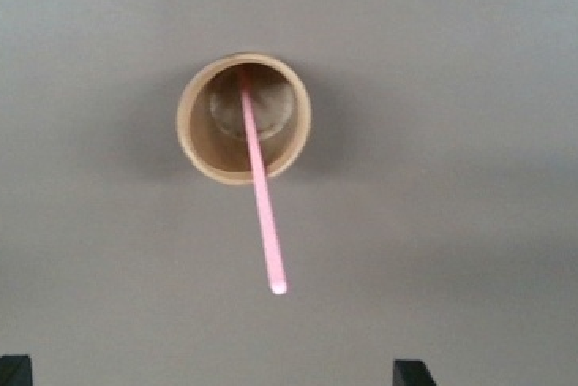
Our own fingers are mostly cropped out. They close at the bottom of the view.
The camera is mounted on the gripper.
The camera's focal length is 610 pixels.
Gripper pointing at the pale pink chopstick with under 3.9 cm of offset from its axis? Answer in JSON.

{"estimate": true}

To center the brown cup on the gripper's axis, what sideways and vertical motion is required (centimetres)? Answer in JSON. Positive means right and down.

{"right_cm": -1.4, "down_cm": -2.5}

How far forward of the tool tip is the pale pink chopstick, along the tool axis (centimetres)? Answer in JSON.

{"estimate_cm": 15.6}

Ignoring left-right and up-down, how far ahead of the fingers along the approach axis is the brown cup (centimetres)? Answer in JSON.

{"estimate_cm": 24.5}

